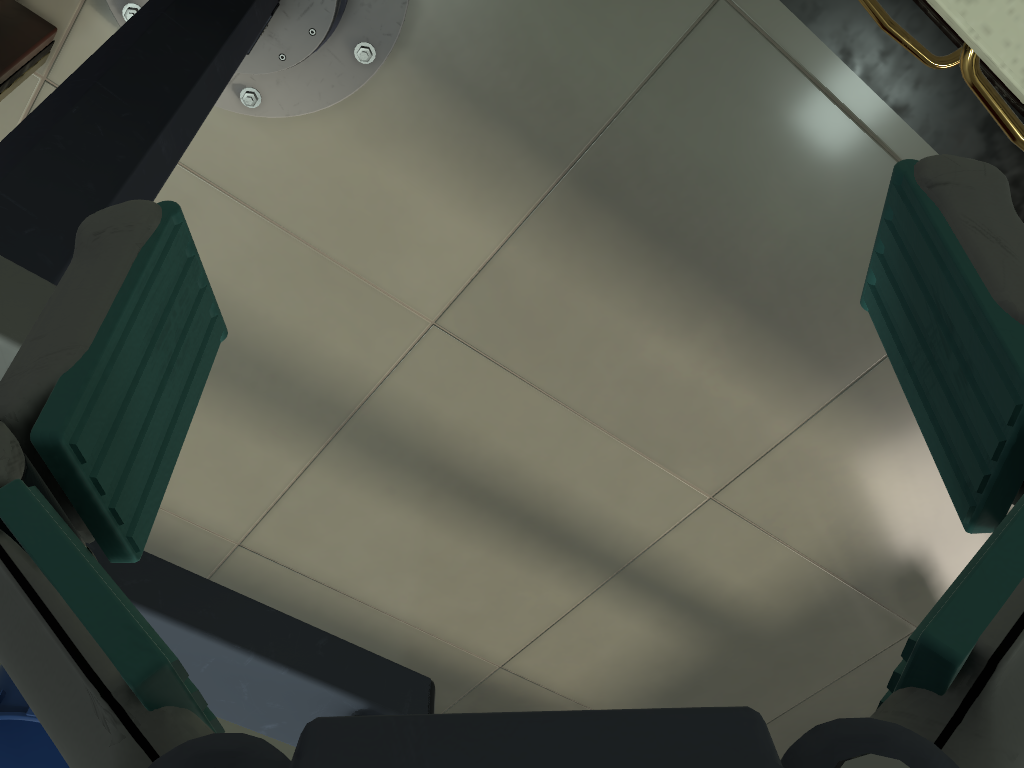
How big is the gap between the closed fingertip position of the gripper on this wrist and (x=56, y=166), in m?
0.514

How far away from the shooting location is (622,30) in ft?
3.805

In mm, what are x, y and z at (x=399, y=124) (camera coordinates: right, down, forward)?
(-148, -341, 1224)

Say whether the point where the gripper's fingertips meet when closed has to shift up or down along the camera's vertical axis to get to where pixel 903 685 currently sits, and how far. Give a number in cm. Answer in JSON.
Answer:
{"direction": "down", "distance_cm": 4.6}

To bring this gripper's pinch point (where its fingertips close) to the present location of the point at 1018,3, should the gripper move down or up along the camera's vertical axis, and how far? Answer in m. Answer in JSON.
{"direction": "up", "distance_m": 0.134}

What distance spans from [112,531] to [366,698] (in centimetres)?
28.0

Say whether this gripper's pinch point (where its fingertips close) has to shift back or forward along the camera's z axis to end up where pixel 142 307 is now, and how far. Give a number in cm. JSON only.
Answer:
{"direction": "back", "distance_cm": 1.9}

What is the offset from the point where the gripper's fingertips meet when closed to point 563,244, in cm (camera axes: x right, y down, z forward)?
(7.1, -18.1, 120.3)

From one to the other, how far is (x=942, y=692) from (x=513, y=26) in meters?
1.174

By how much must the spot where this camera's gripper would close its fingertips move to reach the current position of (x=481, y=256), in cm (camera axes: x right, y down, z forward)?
(-4.7, -16.4, 121.0)

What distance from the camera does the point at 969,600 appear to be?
7.7 cm

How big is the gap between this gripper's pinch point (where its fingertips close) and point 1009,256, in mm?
61

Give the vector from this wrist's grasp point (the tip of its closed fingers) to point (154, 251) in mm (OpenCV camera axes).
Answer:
(-50, 2, -14)

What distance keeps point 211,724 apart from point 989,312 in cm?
9.1

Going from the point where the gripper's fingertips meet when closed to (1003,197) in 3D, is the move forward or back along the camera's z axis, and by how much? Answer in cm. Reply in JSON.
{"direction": "back", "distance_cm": 1.9}

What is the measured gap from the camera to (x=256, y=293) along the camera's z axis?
1373 mm

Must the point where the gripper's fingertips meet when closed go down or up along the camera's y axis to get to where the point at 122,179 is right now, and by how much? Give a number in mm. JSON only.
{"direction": "up", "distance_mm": 110}

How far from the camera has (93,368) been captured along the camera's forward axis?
0.105m

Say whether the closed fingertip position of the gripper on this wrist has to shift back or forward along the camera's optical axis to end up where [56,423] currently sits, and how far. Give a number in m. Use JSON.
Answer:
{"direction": "back", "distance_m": 0.036}

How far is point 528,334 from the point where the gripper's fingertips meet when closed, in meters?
1.295
